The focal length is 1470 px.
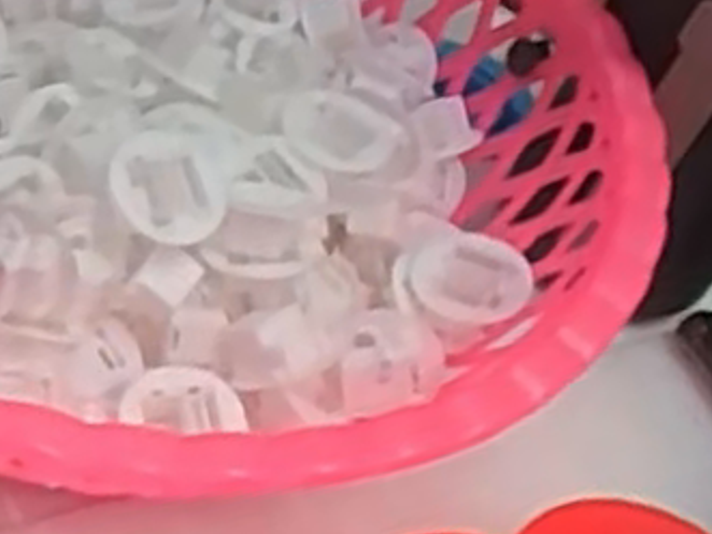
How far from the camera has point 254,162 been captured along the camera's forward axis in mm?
428

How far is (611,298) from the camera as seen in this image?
40.6 cm

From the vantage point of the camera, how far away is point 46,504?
1.366 ft

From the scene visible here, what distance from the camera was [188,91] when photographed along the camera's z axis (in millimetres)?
442

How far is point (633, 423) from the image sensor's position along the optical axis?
1.670ft

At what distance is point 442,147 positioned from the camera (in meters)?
0.493

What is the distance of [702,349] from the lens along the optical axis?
0.534 m

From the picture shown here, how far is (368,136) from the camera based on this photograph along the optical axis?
1.432 feet

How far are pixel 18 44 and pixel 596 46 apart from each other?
0.607 feet

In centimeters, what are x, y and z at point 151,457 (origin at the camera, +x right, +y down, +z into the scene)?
(-4.5, 4.2, 32.1)

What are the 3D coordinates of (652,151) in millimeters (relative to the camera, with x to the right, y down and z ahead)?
(85, -34, 452)

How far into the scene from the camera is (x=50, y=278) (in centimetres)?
36.6

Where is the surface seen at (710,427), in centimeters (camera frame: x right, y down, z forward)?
(11.5, 5.3, 51.7)
